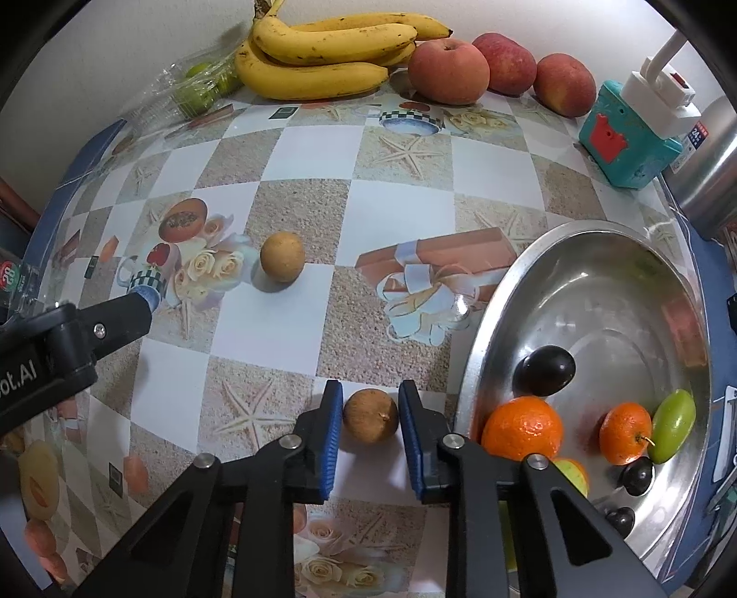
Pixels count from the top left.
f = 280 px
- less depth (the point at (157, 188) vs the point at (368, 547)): the point at (368, 547)
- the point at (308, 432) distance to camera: 3.4 in
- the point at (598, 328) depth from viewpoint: 5.3 in
